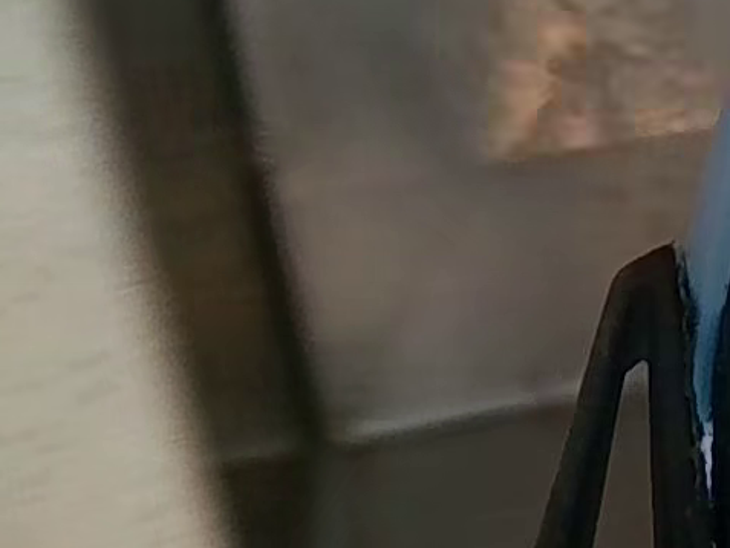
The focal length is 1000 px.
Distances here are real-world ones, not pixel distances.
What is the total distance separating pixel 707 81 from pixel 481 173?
118 millimetres

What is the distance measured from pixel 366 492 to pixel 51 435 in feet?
0.650

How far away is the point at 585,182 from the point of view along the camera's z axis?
463 mm

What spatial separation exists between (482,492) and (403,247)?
0.118 metres

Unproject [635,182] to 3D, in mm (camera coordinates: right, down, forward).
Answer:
(130, -44, 465)

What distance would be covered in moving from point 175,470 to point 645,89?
0.294 m

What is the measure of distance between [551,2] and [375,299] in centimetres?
15.6

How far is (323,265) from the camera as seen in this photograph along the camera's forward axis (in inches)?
18.25

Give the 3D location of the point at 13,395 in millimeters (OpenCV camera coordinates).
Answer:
(-81, 30, 259)

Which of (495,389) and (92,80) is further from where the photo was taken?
(495,389)

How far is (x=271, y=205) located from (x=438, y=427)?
129mm

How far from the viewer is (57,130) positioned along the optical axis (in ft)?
0.795

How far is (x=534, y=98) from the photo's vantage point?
45.4cm

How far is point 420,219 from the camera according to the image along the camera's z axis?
0.462 metres

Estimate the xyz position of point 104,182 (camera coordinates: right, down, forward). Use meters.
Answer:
(-0.057, -0.020, 0.247)

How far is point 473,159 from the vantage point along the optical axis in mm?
458

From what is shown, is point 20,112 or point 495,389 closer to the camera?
point 20,112

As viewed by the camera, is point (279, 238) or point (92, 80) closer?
point (92, 80)

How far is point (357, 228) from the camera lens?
0.462m

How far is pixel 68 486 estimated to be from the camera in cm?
26.7

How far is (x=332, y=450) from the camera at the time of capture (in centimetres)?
46.5
